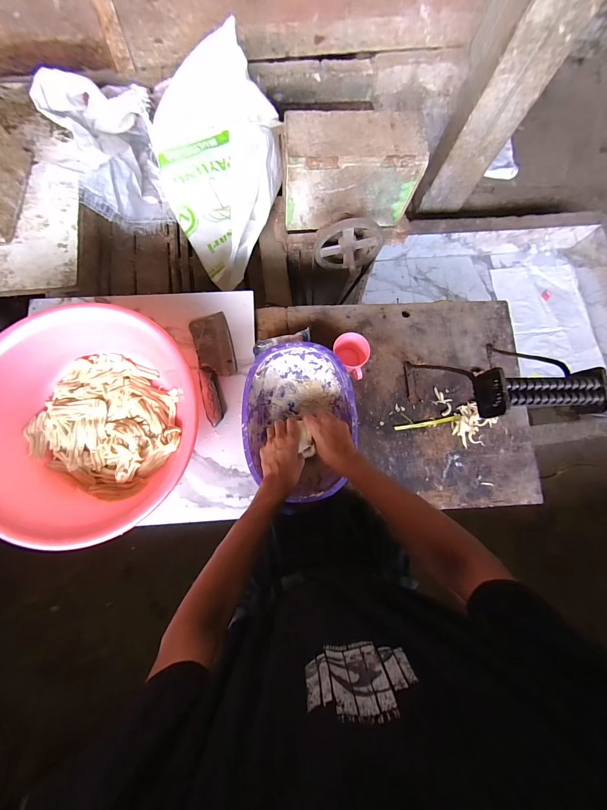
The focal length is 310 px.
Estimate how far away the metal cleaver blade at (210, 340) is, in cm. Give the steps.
Edges: (205, 316), (222, 376)
True size: about 13.7 cm
Size in the image = sqrt((222 - 205)^2 + (376 - 316)^2) = 62 px
Depth = focal length * true size / size in the image = 310 * 13.7 / 62 = 68.5 cm
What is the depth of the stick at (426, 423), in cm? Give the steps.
Edges: (394, 429), (459, 416)
True size: about 14.7 cm
Size in the image = sqrt((459 - 394)^2 + (429 - 416)^2) = 66 px
Depth = focal length * true size / size in the image = 310 * 14.7 / 66 = 69.0 cm
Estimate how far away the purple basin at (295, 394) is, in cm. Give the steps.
Edges: (301, 340), (301, 504)
True size: about 33.6 cm
Size in the image = 504 - 340 = 164 px
Depth = focal length * true size / size in the image = 310 * 33.6 / 164 = 63.5 cm
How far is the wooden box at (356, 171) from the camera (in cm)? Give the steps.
Edges: (283, 164), (427, 164)
True size: about 39.4 cm
Size in the image = 427 - 283 = 144 px
Depth = focal length * true size / size in the image = 310 * 39.4 / 144 = 84.8 cm
